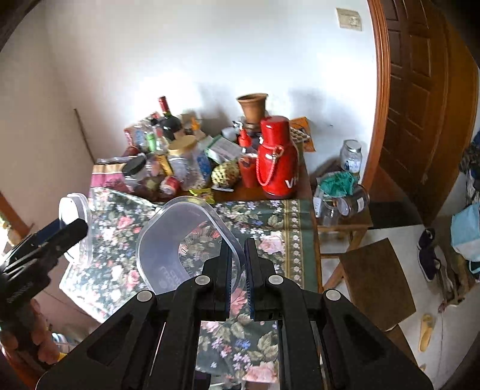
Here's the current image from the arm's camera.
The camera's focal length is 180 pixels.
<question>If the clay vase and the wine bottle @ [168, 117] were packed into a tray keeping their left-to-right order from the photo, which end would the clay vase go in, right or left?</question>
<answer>right</answer>
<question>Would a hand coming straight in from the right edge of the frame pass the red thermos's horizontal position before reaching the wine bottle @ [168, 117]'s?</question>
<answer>yes</answer>
